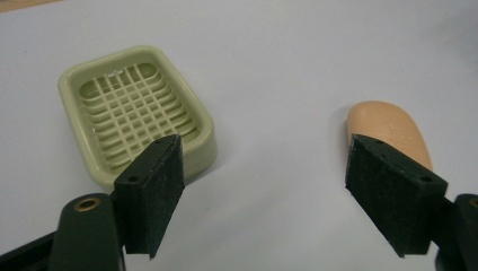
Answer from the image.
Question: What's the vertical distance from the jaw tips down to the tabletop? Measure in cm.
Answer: 7.1 cm.

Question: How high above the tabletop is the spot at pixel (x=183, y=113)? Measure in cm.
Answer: 1.7 cm.

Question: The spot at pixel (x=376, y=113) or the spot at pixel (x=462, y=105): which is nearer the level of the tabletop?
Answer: The spot at pixel (x=462, y=105).

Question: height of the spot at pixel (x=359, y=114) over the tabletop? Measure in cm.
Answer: 2.0 cm.

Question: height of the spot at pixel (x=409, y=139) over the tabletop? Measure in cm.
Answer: 2.6 cm.

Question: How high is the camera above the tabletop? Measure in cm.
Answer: 16.8 cm.

